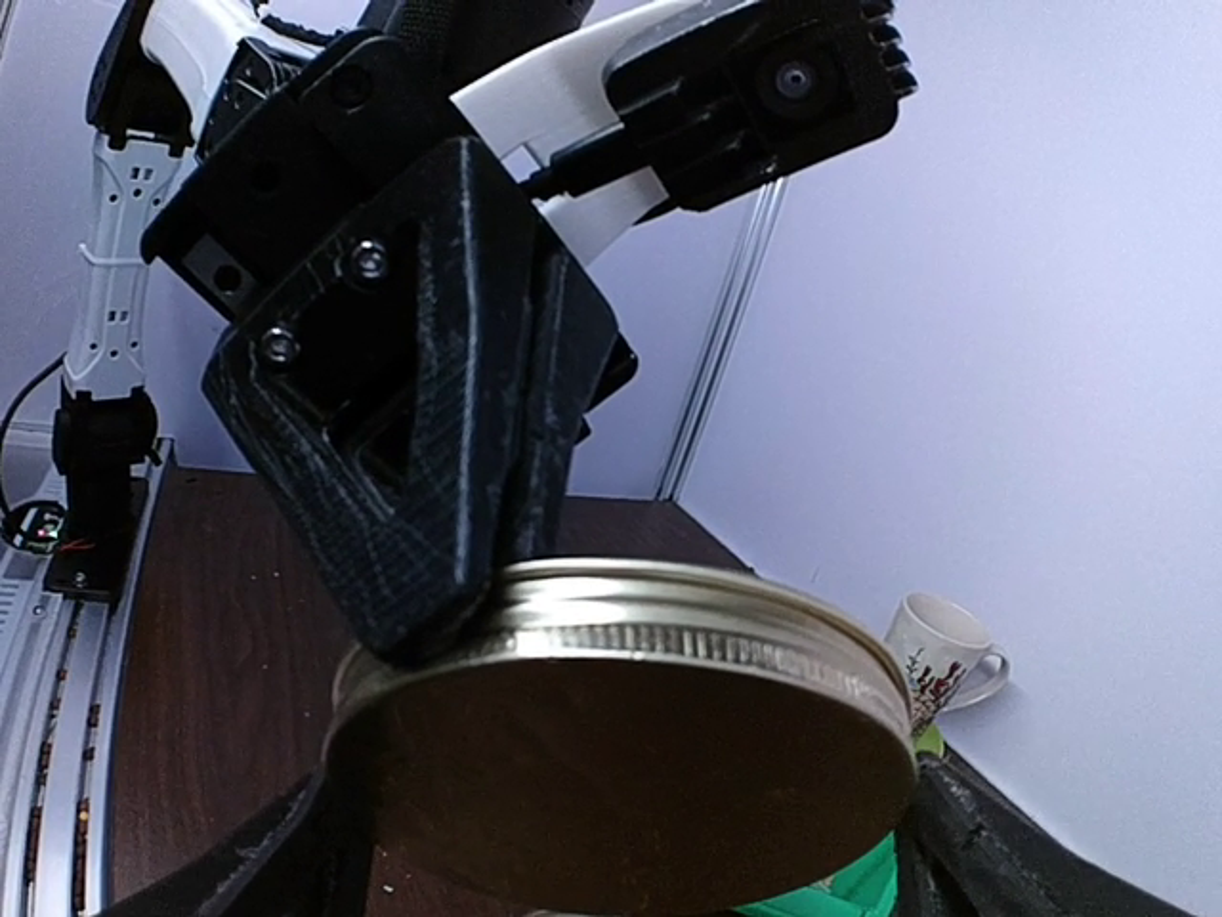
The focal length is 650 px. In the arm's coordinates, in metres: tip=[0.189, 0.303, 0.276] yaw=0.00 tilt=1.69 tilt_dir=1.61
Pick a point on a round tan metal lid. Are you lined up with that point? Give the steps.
Round tan metal lid: pixel (655, 736)
Going straight down, the gripper lands at: (595, 874)
Offset right in the picture ≈ -0.005 m, ignoring height (the point only appears right of the landing spot because of the viewpoint)
Offset up in the picture ≈ -0.014 m, ignoring height (the point only appears above the landing spot because of the viewpoint)
Picture right, in the arm's axes = (cos(yaw), sin(yaw)) = (cos(0.00), sin(0.00)) = (1.000, 0.000)
Picture up, in the arm's axes = (-sin(yaw), cos(yaw)) = (0.000, 1.000)
Move = offset right × picture right + offset up × picture up = -0.005 × (1.000, 0.000) + (-0.014) × (0.000, 1.000) = (-0.005, -0.014) m
Target = tip + move = (0.189, 0.303) + (-0.005, -0.014) = (0.184, 0.289) m
Distance to move = √((-0.005)² + (-0.014)²) = 0.015 m
Lined up (within 0.02 m)? 0.015 < 0.02, so yes
